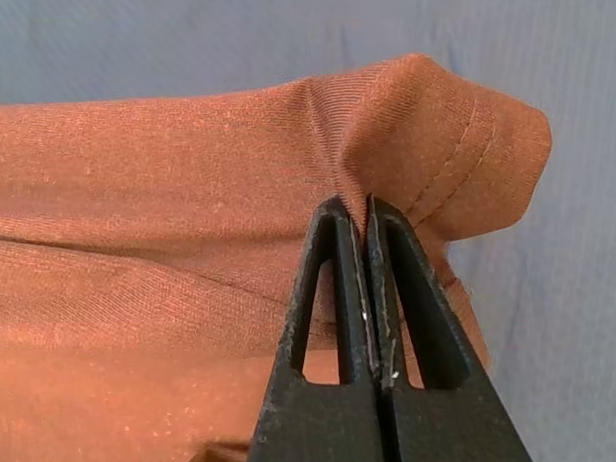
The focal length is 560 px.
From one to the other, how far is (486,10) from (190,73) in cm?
18.4

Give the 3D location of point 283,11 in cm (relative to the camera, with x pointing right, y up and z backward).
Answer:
(-1.6, 13.8, -34.5)

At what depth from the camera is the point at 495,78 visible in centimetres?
29.7

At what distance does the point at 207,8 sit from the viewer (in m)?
0.363

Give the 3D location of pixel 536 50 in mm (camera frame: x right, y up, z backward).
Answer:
(123, 97, -294)

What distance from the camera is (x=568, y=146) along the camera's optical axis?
279 mm

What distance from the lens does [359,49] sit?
324 millimetres

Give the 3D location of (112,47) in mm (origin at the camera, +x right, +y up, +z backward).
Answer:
(-136, 127, -381)

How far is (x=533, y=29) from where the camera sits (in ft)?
0.974

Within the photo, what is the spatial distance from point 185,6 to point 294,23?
0.270 feet

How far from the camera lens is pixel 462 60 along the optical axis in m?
0.304

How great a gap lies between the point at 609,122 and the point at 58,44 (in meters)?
0.363

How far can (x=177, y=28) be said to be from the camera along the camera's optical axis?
36.7 centimetres

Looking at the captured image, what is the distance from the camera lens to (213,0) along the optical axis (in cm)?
36.3

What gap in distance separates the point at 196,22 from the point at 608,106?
254mm

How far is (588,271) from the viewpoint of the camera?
264mm

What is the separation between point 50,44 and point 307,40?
0.199 metres
